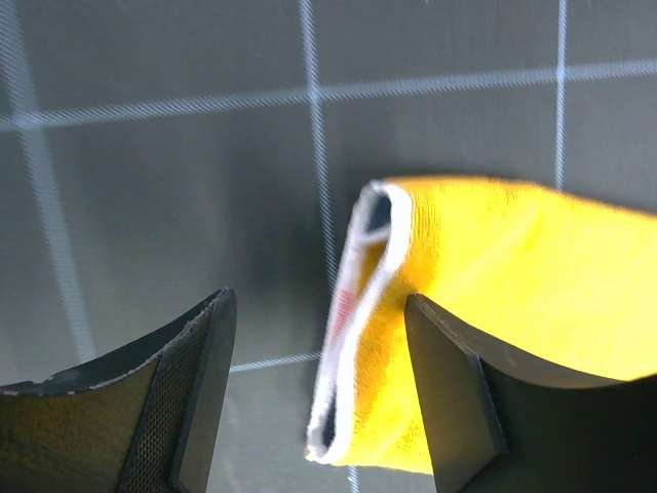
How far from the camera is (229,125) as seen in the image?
5.95 inches

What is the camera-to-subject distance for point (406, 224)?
0.130 m

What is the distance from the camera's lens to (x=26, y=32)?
0.135 m

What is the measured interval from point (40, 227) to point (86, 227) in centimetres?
1.6

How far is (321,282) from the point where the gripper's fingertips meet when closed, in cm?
2.1

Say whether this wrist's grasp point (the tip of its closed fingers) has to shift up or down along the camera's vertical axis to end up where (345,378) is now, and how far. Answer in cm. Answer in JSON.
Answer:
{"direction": "down", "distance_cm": 2.7}

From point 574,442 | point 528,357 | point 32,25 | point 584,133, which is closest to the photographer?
point 574,442

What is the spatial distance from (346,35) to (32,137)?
0.120 m

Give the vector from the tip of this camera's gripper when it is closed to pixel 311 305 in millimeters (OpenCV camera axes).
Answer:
(-4, 6, 22)

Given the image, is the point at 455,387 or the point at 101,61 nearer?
the point at 455,387

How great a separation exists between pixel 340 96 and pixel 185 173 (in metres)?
0.066

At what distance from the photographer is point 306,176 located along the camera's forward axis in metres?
0.159

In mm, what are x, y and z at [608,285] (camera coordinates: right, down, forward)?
(118, 15, 169)

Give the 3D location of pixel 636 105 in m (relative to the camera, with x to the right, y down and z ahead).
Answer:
(0.133, -0.062, 0.173)

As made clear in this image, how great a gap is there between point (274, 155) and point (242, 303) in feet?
0.201

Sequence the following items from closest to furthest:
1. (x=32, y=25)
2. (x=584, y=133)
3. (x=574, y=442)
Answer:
(x=574, y=442), (x=32, y=25), (x=584, y=133)

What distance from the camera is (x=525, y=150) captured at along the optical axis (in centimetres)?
17.0

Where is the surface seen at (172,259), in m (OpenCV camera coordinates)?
(-0.062, 0.004, 0.159)

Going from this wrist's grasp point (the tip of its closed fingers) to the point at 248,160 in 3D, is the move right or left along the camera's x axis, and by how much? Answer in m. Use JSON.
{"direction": "left", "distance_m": 0.028}

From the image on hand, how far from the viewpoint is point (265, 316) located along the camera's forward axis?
0.555 ft

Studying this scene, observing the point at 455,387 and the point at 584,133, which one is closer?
the point at 455,387

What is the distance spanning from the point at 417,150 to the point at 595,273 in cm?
9.0

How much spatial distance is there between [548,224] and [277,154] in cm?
10.8

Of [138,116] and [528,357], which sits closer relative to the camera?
[528,357]

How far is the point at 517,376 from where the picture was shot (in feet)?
0.214

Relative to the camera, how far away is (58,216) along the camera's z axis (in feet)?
0.489

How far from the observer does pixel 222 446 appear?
17.9 centimetres
